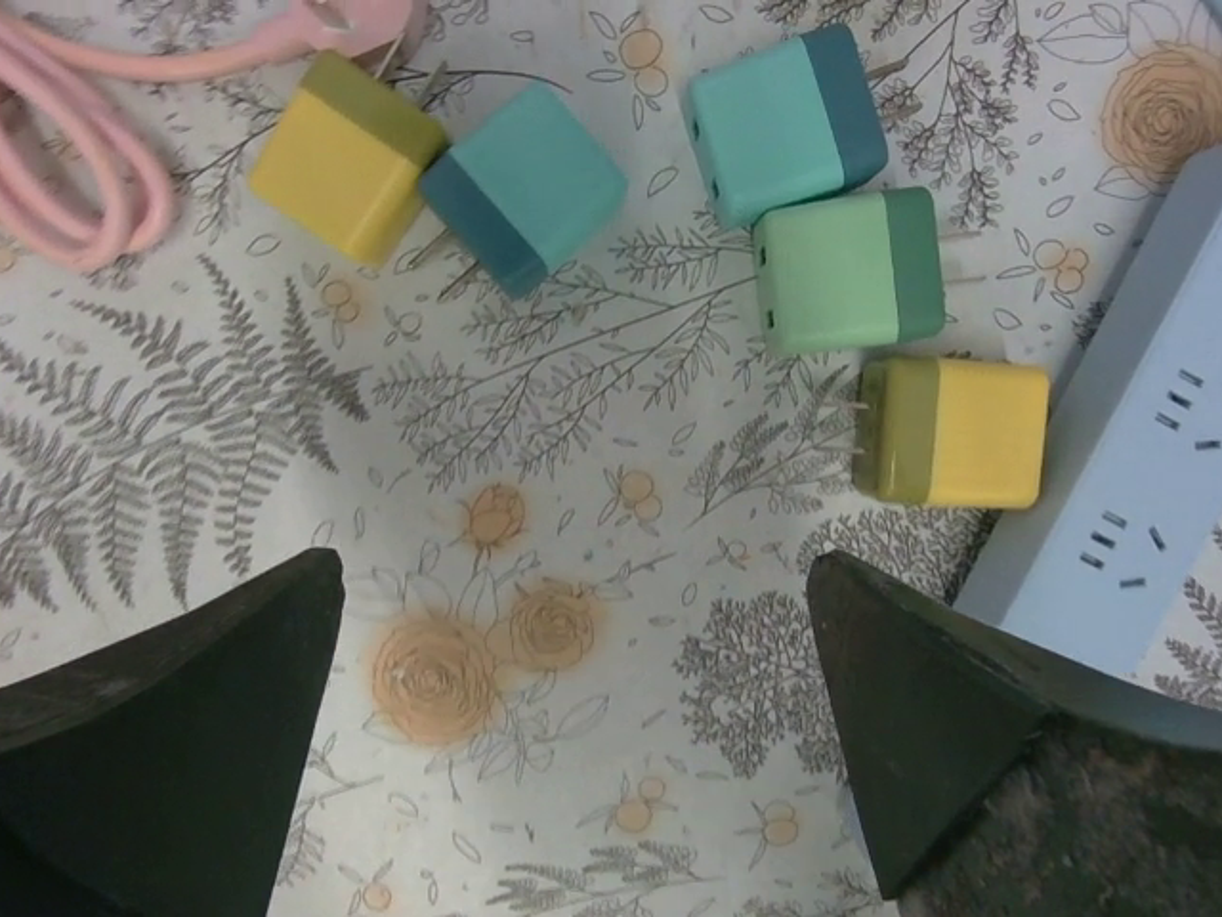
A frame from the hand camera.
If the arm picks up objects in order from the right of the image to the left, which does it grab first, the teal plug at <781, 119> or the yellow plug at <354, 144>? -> the teal plug
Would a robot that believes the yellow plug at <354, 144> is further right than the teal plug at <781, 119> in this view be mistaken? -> yes
